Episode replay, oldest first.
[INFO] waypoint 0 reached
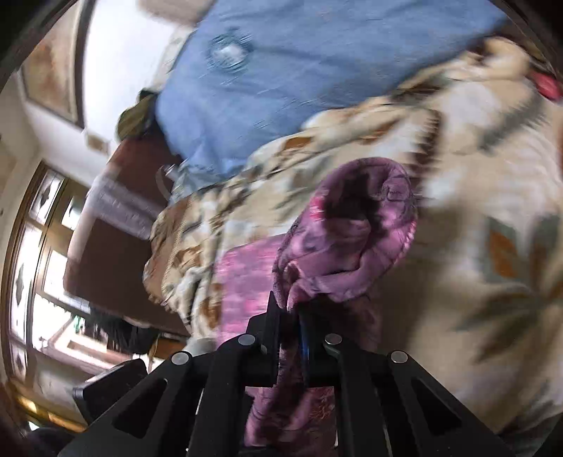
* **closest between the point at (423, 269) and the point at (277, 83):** point at (423, 269)
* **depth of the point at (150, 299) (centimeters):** 72.2
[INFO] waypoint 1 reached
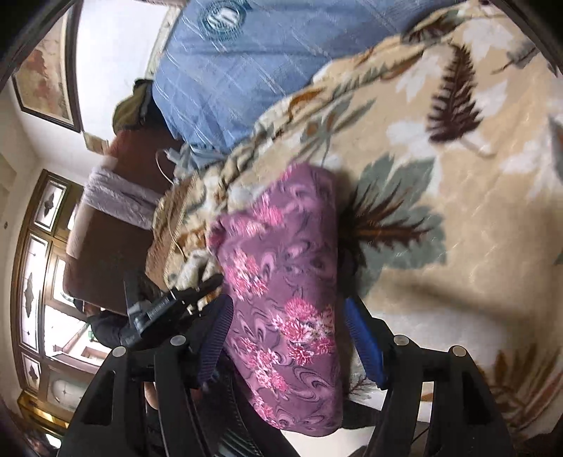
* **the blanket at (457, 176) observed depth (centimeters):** 11.5
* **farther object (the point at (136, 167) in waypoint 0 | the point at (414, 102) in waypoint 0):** point at (136, 167) in waypoint 0
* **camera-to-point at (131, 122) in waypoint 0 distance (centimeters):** 67.9
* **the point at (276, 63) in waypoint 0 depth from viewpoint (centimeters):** 34.5
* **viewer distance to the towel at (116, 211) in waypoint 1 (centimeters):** 61.0
